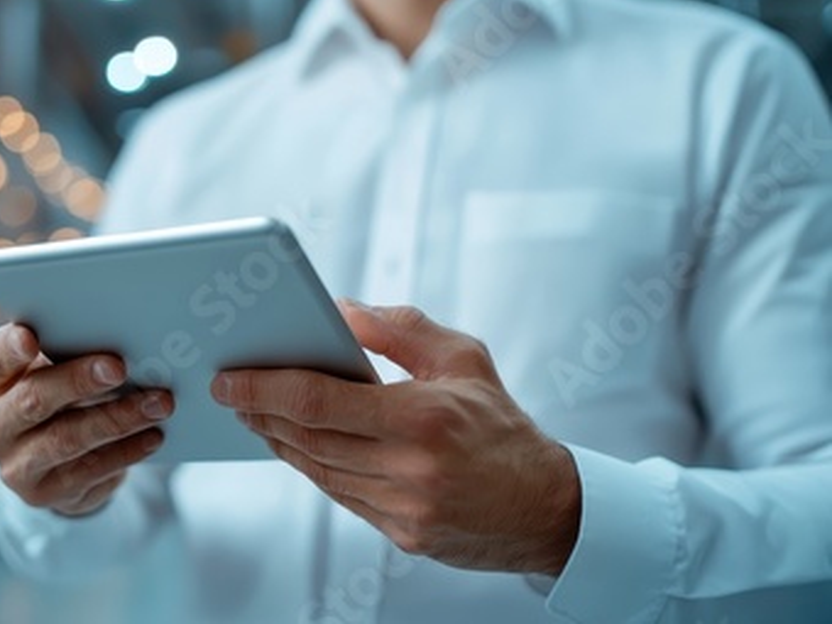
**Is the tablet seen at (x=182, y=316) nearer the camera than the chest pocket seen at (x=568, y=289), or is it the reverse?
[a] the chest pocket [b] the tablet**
b

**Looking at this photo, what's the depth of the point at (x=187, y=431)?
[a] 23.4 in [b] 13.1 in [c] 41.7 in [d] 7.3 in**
c

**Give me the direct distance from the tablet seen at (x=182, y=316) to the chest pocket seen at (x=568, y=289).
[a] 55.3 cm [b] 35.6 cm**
b

